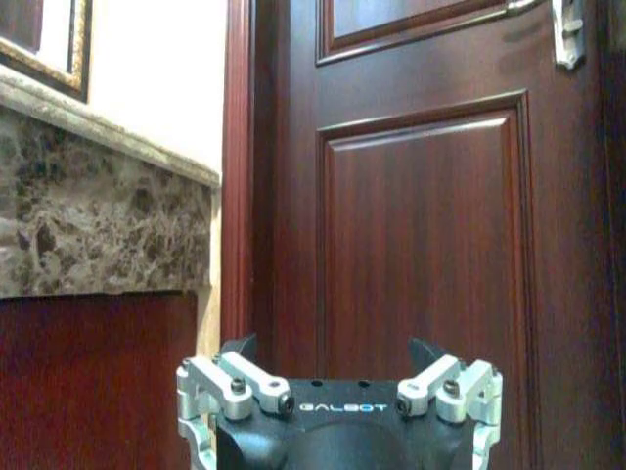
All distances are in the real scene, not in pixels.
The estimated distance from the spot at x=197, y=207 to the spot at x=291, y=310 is 30 cm.
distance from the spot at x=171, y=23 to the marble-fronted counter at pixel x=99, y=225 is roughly 58 cm
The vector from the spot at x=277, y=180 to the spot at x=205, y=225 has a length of 20 cm.
